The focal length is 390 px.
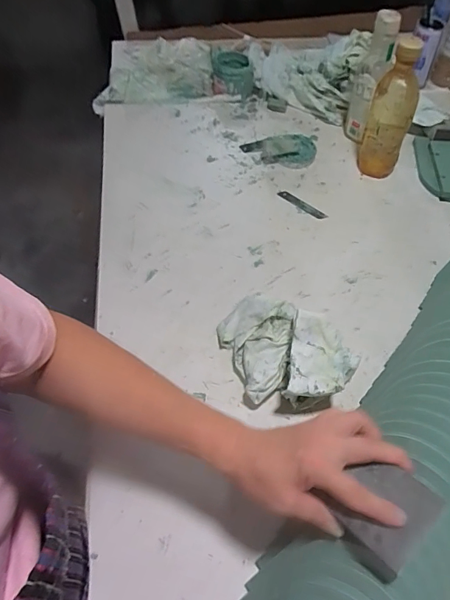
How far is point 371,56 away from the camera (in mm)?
764

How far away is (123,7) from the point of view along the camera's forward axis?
4.926 feet

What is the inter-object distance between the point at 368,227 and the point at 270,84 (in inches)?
16.55

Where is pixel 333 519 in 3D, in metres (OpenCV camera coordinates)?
(0.094, 0.189, 0.307)

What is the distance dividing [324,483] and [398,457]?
0.238ft

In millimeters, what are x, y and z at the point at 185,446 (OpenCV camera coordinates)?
(-34, 133, 347)

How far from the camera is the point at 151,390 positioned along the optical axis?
36.7cm

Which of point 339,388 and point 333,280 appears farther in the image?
point 333,280

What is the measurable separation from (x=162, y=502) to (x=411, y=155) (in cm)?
77.7

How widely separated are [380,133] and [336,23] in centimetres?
52.5

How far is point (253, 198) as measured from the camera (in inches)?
29.65

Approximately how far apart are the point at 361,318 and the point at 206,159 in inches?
17.63

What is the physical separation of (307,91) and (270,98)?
8.1 cm

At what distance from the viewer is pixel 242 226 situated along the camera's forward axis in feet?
2.322

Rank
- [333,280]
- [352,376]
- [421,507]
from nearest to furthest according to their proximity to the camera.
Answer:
[421,507]
[352,376]
[333,280]

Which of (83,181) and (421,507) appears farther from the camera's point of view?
(83,181)

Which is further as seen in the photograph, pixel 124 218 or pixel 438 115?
pixel 438 115

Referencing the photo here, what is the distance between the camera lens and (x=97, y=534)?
433 millimetres

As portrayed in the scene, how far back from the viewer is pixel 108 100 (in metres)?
0.939

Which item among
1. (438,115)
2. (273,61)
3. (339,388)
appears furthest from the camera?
(273,61)

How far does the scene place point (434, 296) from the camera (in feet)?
1.820

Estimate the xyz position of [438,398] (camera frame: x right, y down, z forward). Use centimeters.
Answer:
(22.3, 10.3, 37.4)

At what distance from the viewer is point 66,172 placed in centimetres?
214.3
